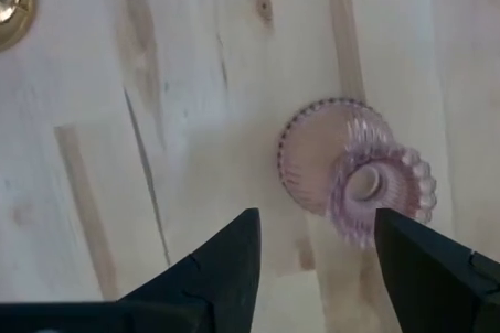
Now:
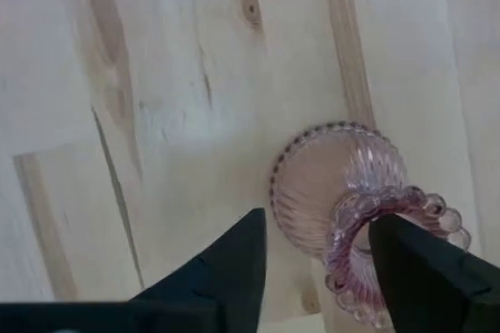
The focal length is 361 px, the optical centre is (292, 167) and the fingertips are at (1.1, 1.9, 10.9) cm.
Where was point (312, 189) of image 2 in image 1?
[315, 151]
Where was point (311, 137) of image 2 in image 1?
[316, 109]
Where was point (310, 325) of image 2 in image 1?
[305, 281]
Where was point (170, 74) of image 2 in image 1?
[192, 60]
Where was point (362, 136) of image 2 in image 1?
[358, 109]
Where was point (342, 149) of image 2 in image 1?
[342, 119]
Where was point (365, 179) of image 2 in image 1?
[360, 143]
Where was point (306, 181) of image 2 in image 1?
[310, 145]
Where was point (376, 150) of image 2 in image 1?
[370, 122]
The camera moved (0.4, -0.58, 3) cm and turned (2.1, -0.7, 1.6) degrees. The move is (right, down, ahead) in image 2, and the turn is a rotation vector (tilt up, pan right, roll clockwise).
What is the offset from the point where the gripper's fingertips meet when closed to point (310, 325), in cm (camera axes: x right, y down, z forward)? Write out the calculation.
Match in image 1: (305, 281)
Lens distortion: small
With the camera's turn undone = (305, 281) rotated by (-2.1, 0.7, -1.6) degrees = (313, 295)
Disparity in y = 295 - 325 = -30 px
Pixels from centre = 295 - 167 = 128 px
Depth = (focal length * move down - pixels from centre * move ahead) / disparity = (361 * (-0.58) - 128 * 3) / (-30) = (-209.38 - 384) / (-30) = -593.38 / (-30) = 19.8 cm
Right of the camera = (x - centre x) * depth / focal length = (310 - 292) * 19.8 / 361 = 1.0 cm
Down from the camera = (y - centre y) * depth / focal length = (325 - 167) * 19.8 / 361 = 8.7 cm
From the fingertips = (right, down, depth) - fingertips = (1.0, 8.7, 19.8) - (1.1, 1.9, 10.9) = (-0.1, 6.8, 8.9) cm
Would closing now pinch that exact spot? no
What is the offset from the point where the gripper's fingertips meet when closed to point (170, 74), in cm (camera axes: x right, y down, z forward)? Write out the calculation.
Match in image 1: (192, 60)
Lens distortion: small
With the camera's turn undone = (192, 60) rotated by (-2.1, 0.7, -1.6) degrees = (195, 77)
Disparity in x = 195 - 170 = 25 px
Pixels from centre = 195 - 292 = -97 px
Depth = (focal length * move right - pixels from centre * move ahead) / disparity = (361 * 0.4 - (-97) * 3) / 25 = (144.4 - (-291)) / 25 = 435.4 / 25 = 17.4 cm
Right of the camera = (x - centre x) * depth / focal length = (170 - 292) * 17.4 / 361 = -5.9 cm
Down from the camera = (y - centre y) * depth / focal length = (74 - 167) * 17.4 / 361 = -4.5 cm
From the fingertips = (right, down, depth) - fingertips = (-5.9, -4.5, 17.4) - (1.1, 1.9, 10.9) = (-7.0, -6.4, 6.5) cm
Would closing now pinch that exact spot? no
